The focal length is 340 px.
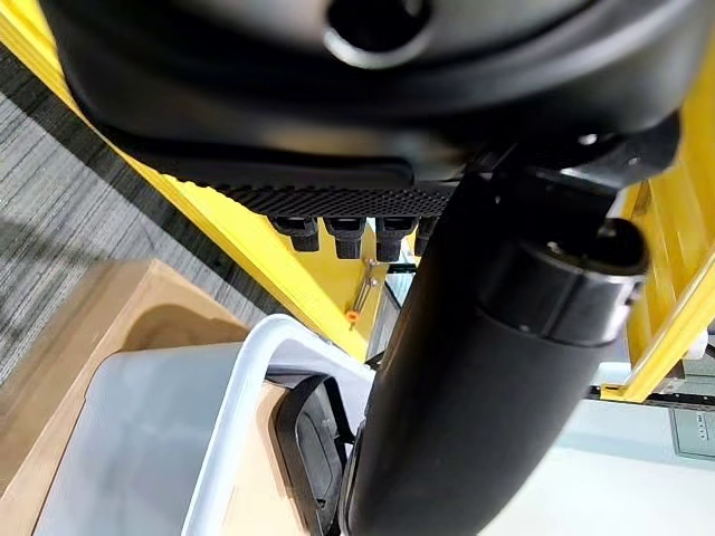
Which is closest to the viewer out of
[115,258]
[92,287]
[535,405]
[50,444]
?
[535,405]

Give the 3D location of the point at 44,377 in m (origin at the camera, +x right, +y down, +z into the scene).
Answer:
(-0.437, 0.124, 0.448)

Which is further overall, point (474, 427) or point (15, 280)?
point (15, 280)

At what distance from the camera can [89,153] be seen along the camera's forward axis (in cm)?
60.5

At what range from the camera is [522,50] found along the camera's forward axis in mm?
41

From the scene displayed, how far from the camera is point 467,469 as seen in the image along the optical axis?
69mm

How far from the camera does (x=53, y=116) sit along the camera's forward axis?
55.2 centimetres

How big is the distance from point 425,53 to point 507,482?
3.08 inches

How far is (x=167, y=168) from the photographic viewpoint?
6.2cm

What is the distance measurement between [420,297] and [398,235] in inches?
3.55

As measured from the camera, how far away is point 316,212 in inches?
3.81

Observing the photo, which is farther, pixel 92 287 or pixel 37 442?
pixel 92 287

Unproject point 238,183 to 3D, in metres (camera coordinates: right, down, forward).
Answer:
(-0.027, -0.020, 0.069)

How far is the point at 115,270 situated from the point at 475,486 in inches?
24.56

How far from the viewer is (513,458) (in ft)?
0.218

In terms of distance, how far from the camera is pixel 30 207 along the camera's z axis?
53.5 cm

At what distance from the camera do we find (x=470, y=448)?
2.62 inches

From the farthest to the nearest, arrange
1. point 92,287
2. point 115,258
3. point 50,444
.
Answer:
1. point 115,258
2. point 92,287
3. point 50,444

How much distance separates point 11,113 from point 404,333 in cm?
76.0

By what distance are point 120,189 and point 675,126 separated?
0.820m

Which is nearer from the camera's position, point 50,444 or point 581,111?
point 581,111

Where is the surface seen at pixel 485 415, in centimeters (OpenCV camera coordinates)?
(2.1, 2.4, 6.3)

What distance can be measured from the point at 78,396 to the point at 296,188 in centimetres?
54.5
